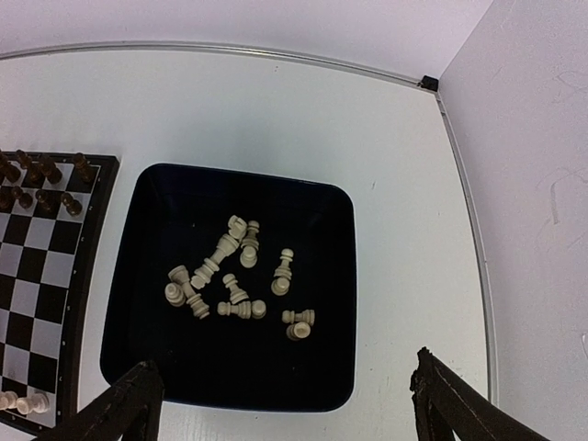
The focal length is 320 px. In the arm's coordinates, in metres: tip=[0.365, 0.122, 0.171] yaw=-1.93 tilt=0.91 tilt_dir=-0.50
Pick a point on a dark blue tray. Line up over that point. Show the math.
Dark blue tray: at (219, 362)
Where the gripper would land: (251, 367)
Error right in the picture ≈ -0.028 m
Error up in the picture ≈ 0.003 m
Picture right, in the arm's axes = (cos(yaw), sin(yaw)) = (cos(-1.93), sin(-1.93)) = (-0.352, -0.936)
Picture up, in the arm's axes = (-sin(yaw), cos(yaw)) = (0.936, -0.352)
Move = error right × picture right + error up × picture up = -0.028 × (-0.352, -0.936) + 0.003 × (0.936, -0.352) = (0.013, 0.025) m
Target = tip + move = (0.365, 0.122) + (0.013, 0.025) = (0.378, 0.147) m
Distance to move = √(0.013² + 0.025²) = 0.028 m
Lined up to begin with (within 0.02 m)? 0.028 ≥ 0.02, so no
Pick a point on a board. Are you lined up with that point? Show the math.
Board: at (48, 248)
Where the gripper would land: (251, 367)
Error right in the picture ≈ -0.199 m
Error up in the picture ≈ 0.089 m
Picture right, in the arm's axes = (cos(yaw), sin(yaw)) = (cos(-1.93), sin(-1.93)) = (-0.352, -0.936)
Picture up, in the arm's axes = (-sin(yaw), cos(yaw)) = (0.936, -0.352)
Move = error right × picture right + error up × picture up = -0.199 × (-0.352, -0.936) + 0.089 × (0.936, -0.352) = (0.153, 0.155) m
Target = tip + move = (0.365, 0.122) + (0.153, 0.155) = (0.518, 0.277) m
Distance to move = √(0.153² + 0.155²) = 0.218 m
Lined up (within 0.02 m)? 0.218 ≥ 0.02, so no
